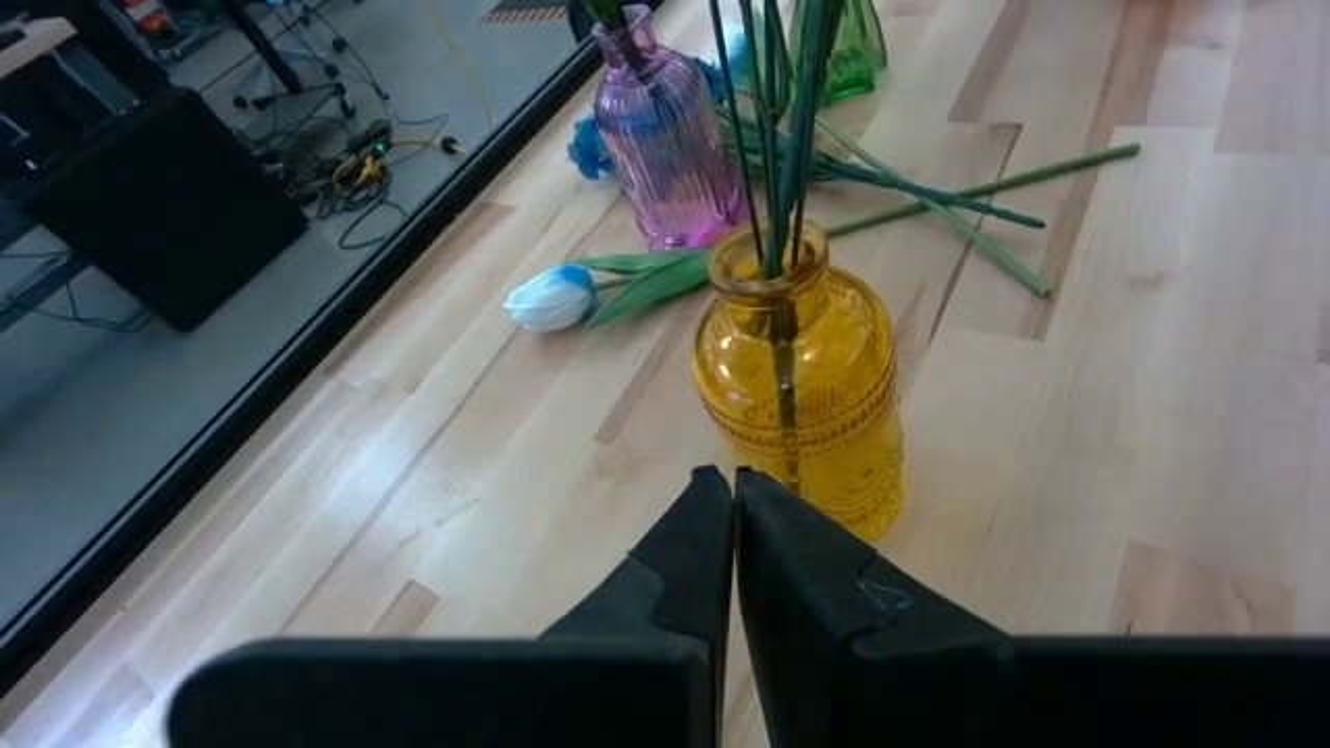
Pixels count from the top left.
Prompt: Teleop here, how wide is the white tulip so I can set the jaws? Report lengths in m. Digits only.
Response: 0.032

Prompt: I'd like the distance from the camera to the white tulip. Report lengths in m. Digits only.
Response: 0.368

Prompt: Quick one: depth of the yellow vase? Report lengths in m. Digits only.
Response: 0.194

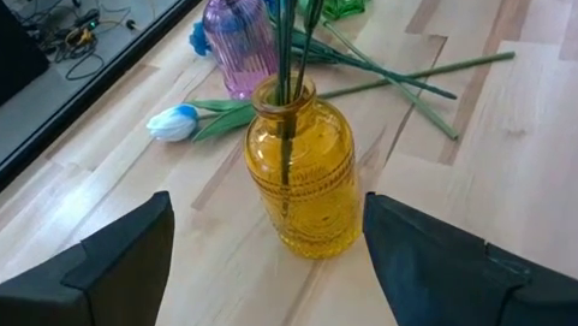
Prompt: Teleop here, how wide is the yellow vase so I can set the jaws? Report lengths in m. Digits only.
Response: 0.058

Prompt: I'd like the distance from the camera to the yellow vase. Report lengths in m. Digits only.
Response: 0.222

